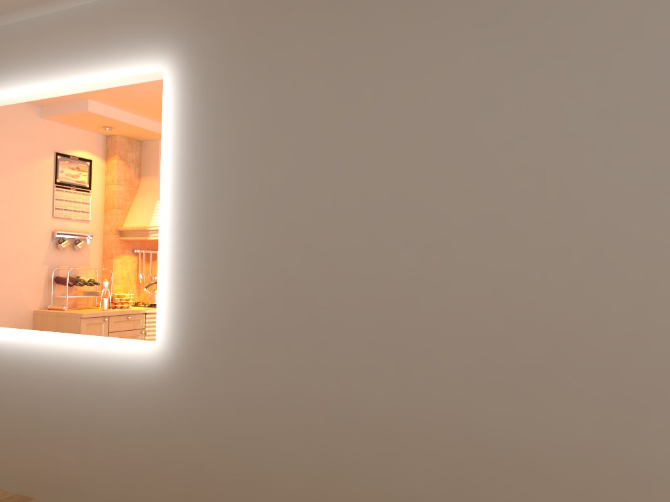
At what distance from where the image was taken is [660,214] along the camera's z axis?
192 centimetres

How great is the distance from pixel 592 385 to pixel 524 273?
1.45ft

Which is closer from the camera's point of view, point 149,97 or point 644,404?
point 644,404

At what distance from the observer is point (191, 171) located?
279 cm

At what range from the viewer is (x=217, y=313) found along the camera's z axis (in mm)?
2684

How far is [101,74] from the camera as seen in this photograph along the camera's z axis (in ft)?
10.1

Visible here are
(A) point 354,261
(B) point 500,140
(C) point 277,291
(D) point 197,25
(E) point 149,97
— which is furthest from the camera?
(E) point 149,97

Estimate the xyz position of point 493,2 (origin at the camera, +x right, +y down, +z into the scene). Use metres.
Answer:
(0.60, -0.94, 2.18)

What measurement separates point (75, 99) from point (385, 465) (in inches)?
164

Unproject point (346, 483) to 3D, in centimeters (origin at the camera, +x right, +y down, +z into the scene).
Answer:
(5, 95, 237)

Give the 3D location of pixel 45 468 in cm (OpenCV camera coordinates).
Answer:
(-157, 118, 314)

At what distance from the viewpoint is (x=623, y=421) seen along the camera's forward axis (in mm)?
1941

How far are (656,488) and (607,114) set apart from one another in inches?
49.4

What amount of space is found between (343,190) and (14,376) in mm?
2255

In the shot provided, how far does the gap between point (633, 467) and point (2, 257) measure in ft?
15.9

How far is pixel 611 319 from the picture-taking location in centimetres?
197

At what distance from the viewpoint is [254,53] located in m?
2.65

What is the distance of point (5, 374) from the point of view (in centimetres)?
332

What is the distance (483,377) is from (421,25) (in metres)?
1.39

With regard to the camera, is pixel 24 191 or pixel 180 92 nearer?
pixel 180 92

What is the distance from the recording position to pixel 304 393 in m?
2.47

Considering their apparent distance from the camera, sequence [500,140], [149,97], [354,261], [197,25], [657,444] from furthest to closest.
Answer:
[149,97]
[197,25]
[354,261]
[500,140]
[657,444]

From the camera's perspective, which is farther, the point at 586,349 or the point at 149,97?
the point at 149,97
